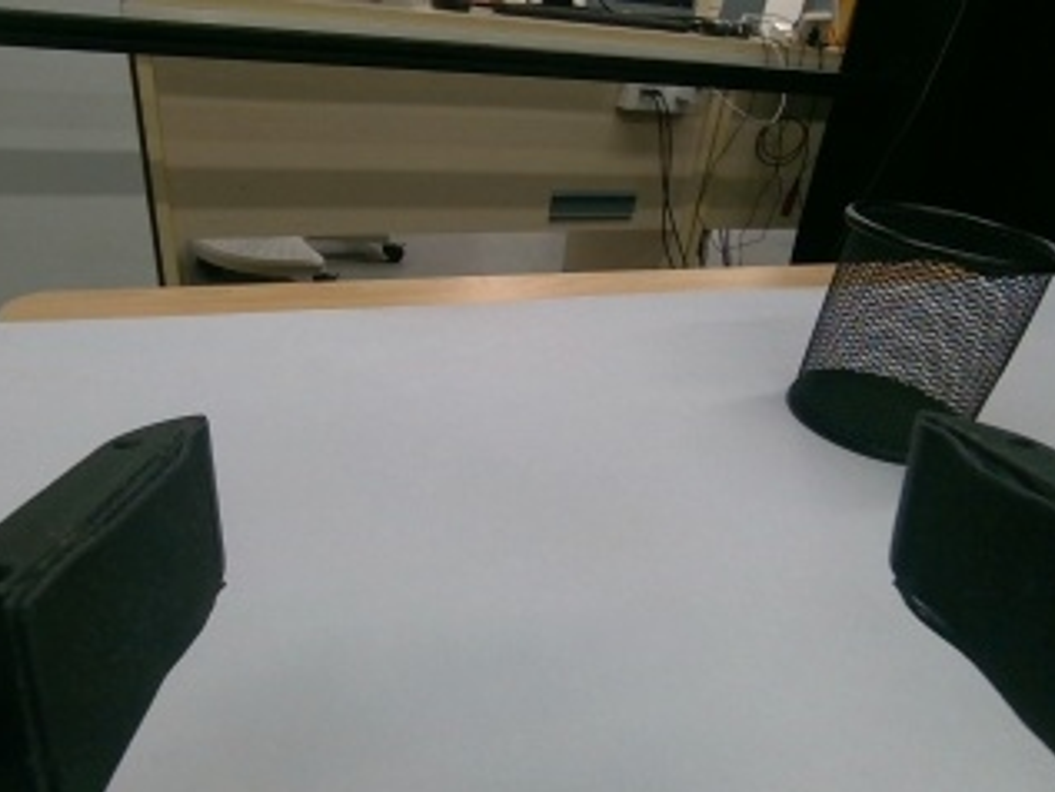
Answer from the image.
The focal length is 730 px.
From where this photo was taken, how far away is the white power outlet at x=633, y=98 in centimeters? 149.4 centimeters, roughly.
